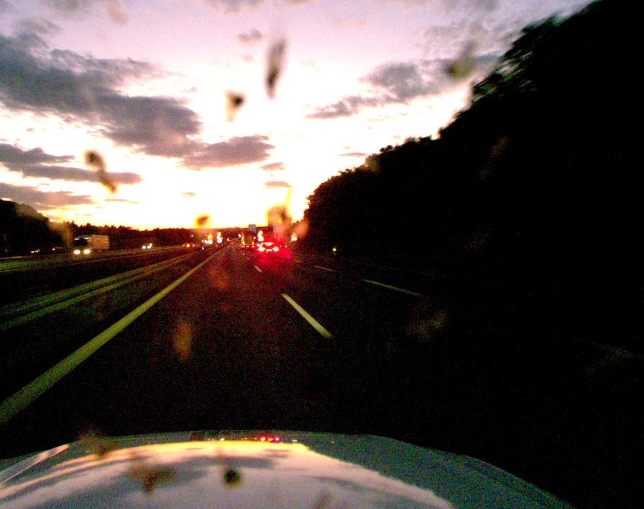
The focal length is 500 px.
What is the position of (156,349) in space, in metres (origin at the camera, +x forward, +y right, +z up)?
(6.93, -2.34, -1.37)

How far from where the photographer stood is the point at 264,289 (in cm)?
1638

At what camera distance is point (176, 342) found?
293 inches

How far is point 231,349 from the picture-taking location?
23.3ft

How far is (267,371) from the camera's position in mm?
5928

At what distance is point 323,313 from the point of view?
10.7 m

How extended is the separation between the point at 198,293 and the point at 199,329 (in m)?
6.39

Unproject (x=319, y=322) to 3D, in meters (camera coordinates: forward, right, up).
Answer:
(9.61, -0.07, -1.26)

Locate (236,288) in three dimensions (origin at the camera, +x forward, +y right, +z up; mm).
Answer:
(16331, -2784, -1142)

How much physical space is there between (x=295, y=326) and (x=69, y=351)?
154 inches

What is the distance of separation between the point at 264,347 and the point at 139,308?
530 centimetres

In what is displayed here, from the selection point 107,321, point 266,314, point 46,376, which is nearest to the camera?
point 46,376

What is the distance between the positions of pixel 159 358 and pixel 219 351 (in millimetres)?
870

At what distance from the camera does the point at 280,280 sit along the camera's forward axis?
19.7 m

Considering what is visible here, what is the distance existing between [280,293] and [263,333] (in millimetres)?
6533

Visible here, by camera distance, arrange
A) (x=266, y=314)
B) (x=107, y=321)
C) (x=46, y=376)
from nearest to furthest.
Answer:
(x=46, y=376) → (x=107, y=321) → (x=266, y=314)

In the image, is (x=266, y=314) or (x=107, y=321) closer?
(x=107, y=321)

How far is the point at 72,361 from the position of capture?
610cm

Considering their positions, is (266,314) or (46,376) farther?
(266,314)

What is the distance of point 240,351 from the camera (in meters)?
6.96

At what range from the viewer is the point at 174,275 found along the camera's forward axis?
22957mm

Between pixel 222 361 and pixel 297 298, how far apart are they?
7.28 metres
